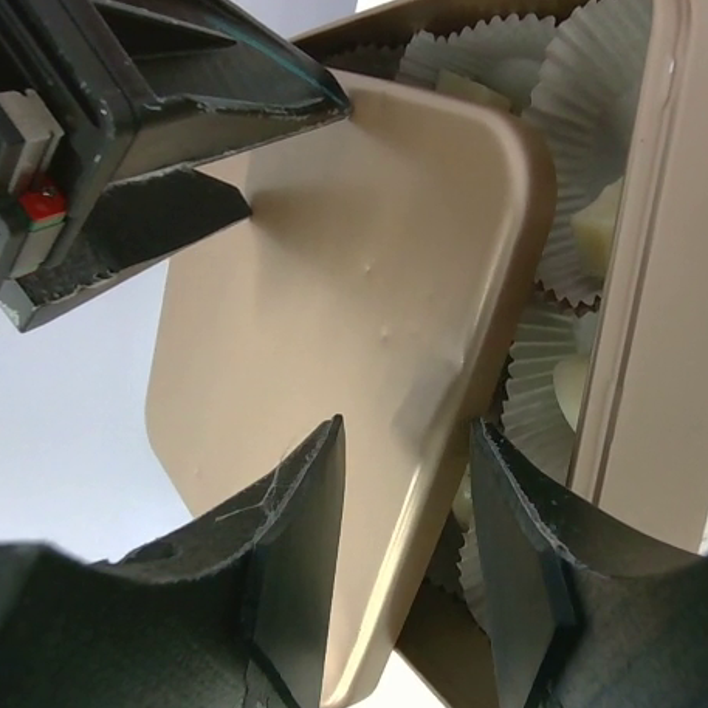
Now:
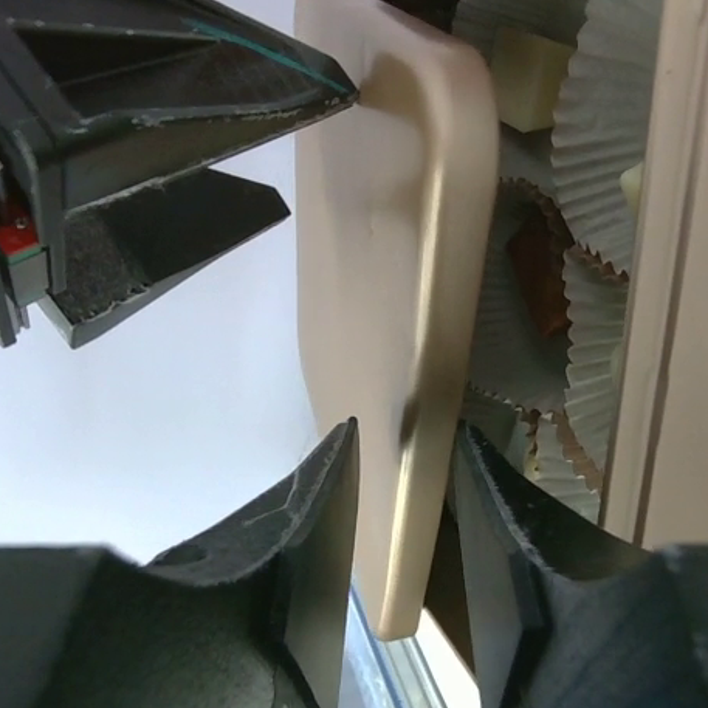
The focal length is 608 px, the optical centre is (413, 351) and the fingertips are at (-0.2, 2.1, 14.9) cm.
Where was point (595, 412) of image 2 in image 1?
[532, 422]
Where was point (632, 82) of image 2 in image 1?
[568, 137]
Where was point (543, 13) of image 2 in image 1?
[483, 65]
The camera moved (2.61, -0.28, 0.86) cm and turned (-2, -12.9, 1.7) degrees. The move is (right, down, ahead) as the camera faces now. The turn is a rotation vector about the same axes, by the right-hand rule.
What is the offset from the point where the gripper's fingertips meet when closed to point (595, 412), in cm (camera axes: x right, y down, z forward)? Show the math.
Match in image 1: (532, 422)
Lens distortion: small
Corrected for the turn = (532, 422) rotated by (2, 12.9, -1.7) degrees = (685, 399)
Disparity in x = 685 − 595 = 90 px
Pixels from centre = 685 − 413 = 272 px
Depth = (focal length × move right − pixels from centre × move ahead) / disparity = (608 × 2.61 − 272 × 0.86) / 90 = (1586.88 − 233.92) / 90 = 1352.96 / 90 = 15.0 cm
Right of the camera = (x − centre x) × depth / focal length = (595 − 413) × 15.0 / 608 = 4.5 cm
Down from the camera = (y − centre y) × depth / focal length = (412 − 351) × 15.0 / 608 = 1.5 cm
Offset = (right, down, depth) − fingertips = (4.5, 1.5, 15.0) − (-0.2, 2.1, 14.9) = (4.7, -0.6, 0.1) cm
Between the fingers? maybe
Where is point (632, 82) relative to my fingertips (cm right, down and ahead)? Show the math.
Match in image 1: (568, 137)
Lens distortion: small
Corrected for the turn = (568, 137) rotated by (2, 12.9, -1.7) degrees = (721, 85)
Disparity in x = 721 − 632 = 89 px
Pixels from centre = 721 − 413 = 308 px
Depth = (focal length × move right − pixels from centre × move ahead) / disparity = (608 × 2.61 − 308 × 0.86) / 89 = (1586.88 − 264.88) / 89 = 1322 / 89 = 14.9 cm
Right of the camera = (x − centre x) × depth / focal length = (632 − 413) × 14.9 / 608 = 5.4 cm
Down from the camera = (y − centre y) × depth / focal length = (82 − 351) × 14.9 / 608 = -6.6 cm
Offset = (right, down, depth) − fingertips = (5.4, -6.6, 14.9) − (-0.2, 2.1, 14.9) = (5.6, -8.7, 0.0) cm
Between the fingers? no
